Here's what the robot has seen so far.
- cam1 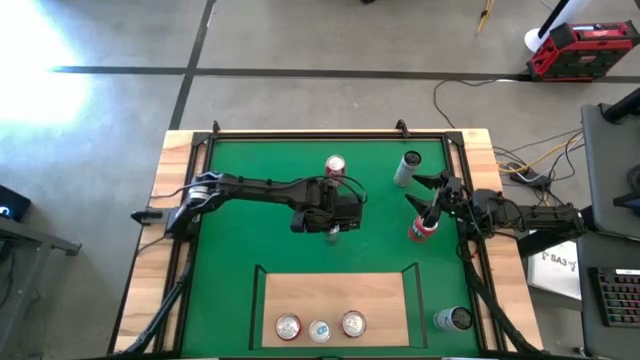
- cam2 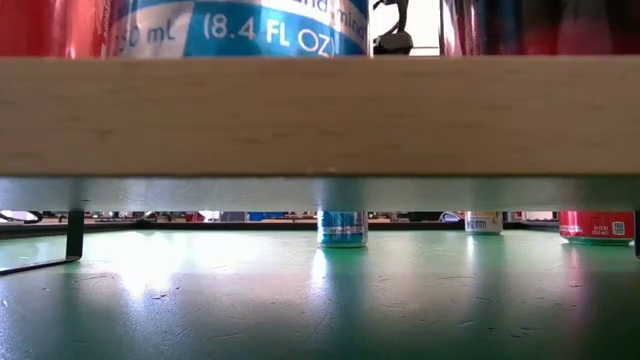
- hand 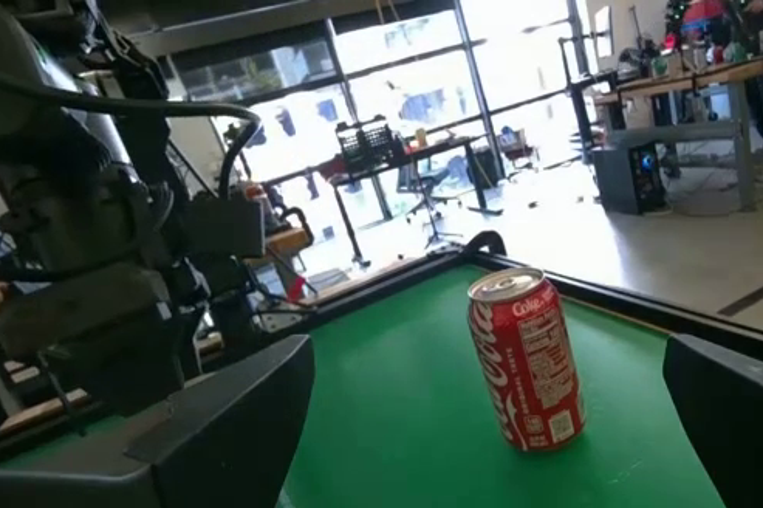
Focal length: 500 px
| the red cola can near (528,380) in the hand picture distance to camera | 32.8cm |
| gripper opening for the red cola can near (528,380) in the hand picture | 6.0cm |
